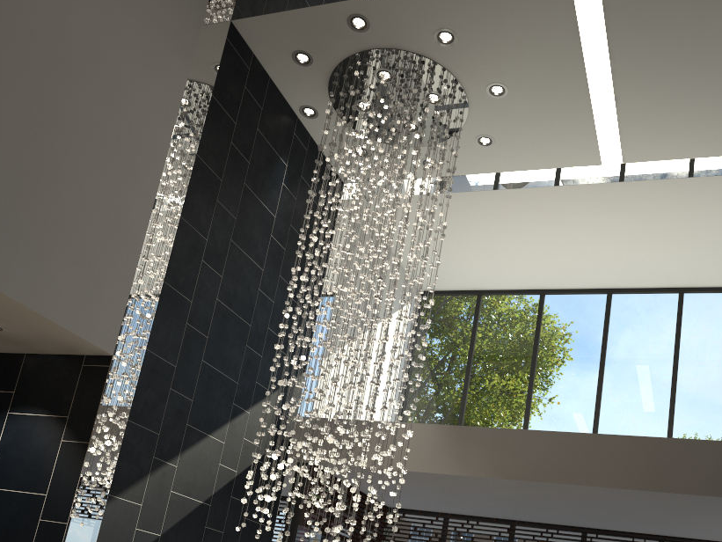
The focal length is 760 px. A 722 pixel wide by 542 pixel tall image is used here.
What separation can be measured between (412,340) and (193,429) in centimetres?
194

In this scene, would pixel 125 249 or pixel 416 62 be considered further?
pixel 416 62

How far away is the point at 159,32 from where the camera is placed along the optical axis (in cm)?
618

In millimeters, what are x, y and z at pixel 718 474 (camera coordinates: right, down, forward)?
(3052, 1697, 6148)

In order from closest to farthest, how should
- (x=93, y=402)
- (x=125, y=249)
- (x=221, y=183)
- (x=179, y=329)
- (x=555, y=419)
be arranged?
(x=93, y=402) → (x=125, y=249) → (x=179, y=329) → (x=221, y=183) → (x=555, y=419)

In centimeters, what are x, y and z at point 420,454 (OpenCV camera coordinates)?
(59, 178, 729)

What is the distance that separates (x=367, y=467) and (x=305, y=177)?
3.00 meters

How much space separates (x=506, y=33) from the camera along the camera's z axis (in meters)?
6.54

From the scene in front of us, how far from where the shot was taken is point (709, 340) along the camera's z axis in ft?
29.6

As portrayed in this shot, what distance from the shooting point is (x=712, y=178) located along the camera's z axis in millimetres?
7546

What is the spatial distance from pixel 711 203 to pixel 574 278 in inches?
87.0

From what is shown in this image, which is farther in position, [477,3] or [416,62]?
[416,62]

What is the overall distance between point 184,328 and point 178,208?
0.93 m

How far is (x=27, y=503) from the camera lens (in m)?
5.12

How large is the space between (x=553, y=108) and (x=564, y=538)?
479cm

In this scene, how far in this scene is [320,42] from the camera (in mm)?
7049

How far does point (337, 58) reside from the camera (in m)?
7.18

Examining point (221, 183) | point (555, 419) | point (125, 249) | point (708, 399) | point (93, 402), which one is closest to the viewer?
point (93, 402)

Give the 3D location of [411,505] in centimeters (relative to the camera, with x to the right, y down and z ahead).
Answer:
(62, 288, 910)

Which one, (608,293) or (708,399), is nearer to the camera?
(708,399)

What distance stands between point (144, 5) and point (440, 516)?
633cm

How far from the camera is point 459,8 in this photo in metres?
6.42

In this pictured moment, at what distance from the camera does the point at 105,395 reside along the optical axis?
533cm
